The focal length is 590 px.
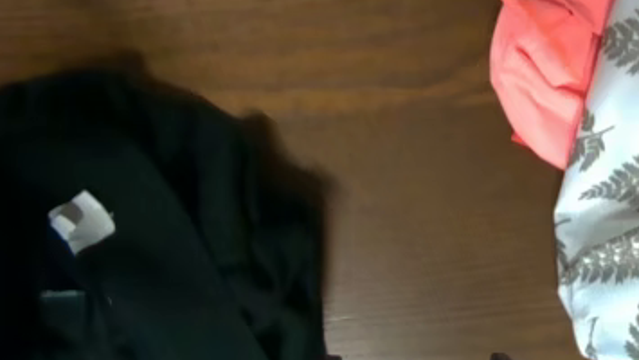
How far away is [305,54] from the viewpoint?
0.397 metres

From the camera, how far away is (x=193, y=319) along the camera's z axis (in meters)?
0.326

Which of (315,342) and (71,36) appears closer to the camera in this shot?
(315,342)

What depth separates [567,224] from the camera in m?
0.351

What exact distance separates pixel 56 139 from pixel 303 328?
17.6 cm

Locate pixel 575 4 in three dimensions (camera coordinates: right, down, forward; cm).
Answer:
(15.2, -10.5, 32.9)

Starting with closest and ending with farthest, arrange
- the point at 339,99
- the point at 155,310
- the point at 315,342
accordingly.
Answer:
the point at 155,310 < the point at 315,342 < the point at 339,99

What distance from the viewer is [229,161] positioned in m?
0.362

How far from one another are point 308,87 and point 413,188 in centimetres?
9.6

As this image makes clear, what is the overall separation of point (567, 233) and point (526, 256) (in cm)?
3.2

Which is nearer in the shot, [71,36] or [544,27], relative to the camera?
[544,27]

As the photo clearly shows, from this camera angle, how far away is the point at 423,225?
37.8 cm

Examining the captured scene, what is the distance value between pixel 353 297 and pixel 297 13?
0.192m

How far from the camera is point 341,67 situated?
1.288 feet

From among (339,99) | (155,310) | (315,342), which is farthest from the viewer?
(339,99)

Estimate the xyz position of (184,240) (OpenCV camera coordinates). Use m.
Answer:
(-0.073, 0.034, 0.342)

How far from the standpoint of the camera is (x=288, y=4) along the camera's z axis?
0.400 meters

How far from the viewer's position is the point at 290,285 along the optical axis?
342 mm

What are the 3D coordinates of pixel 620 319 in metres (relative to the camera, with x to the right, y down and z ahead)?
(0.188, 0.088, 0.340)

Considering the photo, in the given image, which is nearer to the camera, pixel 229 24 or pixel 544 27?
pixel 544 27

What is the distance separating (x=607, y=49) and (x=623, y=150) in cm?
6.1

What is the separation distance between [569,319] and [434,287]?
9.1 centimetres

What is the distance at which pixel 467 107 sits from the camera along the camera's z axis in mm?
378
